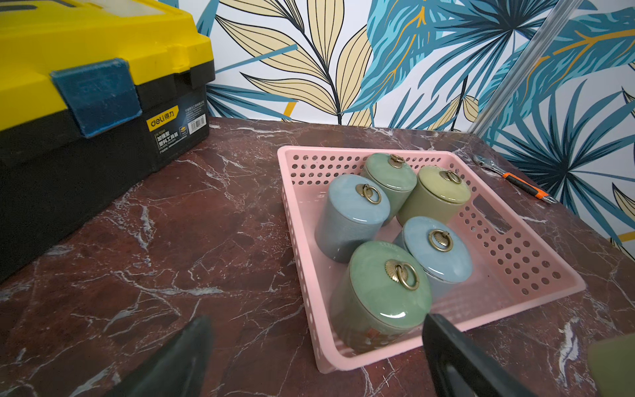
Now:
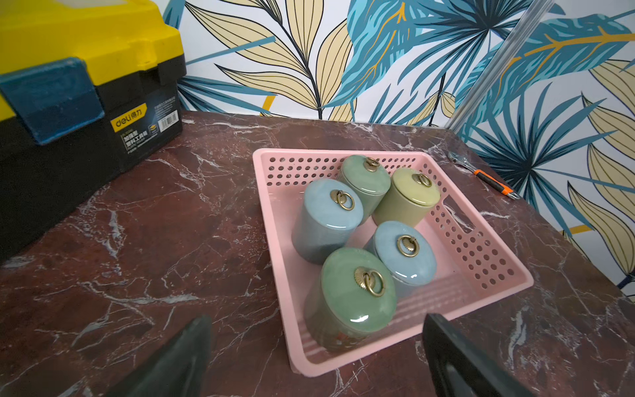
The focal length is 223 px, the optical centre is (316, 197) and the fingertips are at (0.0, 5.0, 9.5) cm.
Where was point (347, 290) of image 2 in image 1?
[378, 283]
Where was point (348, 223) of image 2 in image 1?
[374, 217]
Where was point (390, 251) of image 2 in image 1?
[422, 246]
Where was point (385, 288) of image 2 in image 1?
[419, 282]
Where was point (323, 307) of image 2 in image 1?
[352, 302]
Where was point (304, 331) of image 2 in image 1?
[331, 329]
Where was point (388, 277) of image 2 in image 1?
[421, 272]
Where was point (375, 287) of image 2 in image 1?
[408, 281]
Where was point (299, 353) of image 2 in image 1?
[330, 346]
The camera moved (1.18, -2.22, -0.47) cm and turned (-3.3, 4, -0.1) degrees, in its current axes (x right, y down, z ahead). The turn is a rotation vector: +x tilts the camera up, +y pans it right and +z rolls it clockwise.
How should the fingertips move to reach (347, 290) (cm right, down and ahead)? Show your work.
Same point in image 1: (378, 283)
Lens distortion: small
Without the rotation = (378, 283) rotated by (3.3, -4, 0.1) degrees = (360, 267)
Parallax in y = 267 - 290 = -23 px
Pixels from centre = 267 - 197 = 70 px
Depth = (focal length · move down - pixels from centre · move ahead) / parallax = (223 · (-2.22) - 70 · (-0.47)) / (-23) = (-495.06 - (-32.9)) / (-23) = -462.16 / (-23) = 20.1 cm
Right of the camera ≈ 2.8 cm
Down from the camera ≈ 7.8 cm
Offset = (right, down, depth) - fingertips = (2.8, 7.8, 20.1) - (0.0, 5.0, 9.5) = (2.8, 2.8, 10.6) cm
Would closing now pinch that exact spot? no
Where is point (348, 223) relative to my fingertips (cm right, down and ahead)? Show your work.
Same point in image 1: (374, 217)
Lens distortion: small
Without the rotation = (374, 217) rotated by (3.3, -4, 0.1) degrees = (357, 204)
Parallax in y = 204 - 223 = -19 px
Pixels from centre = 204 - 197 = 7 px
Depth = (focal length · move down - pixels from centre · move ahead) / parallax = (223 · (-2.22) - 7 · (-0.47)) / (-19) = (-495.06 - (-3.29)) / (-19) = -491.77 / (-19) = 25.9 cm
Right of the camera ≈ 3.6 cm
Down from the camera ≈ 2.8 cm
Offset = (right, down, depth) - fingertips = (3.6, 2.8, 25.9) - (0.0, 5.0, 9.5) = (3.6, -2.2, 16.4) cm
Would closing now pinch that exact spot? no
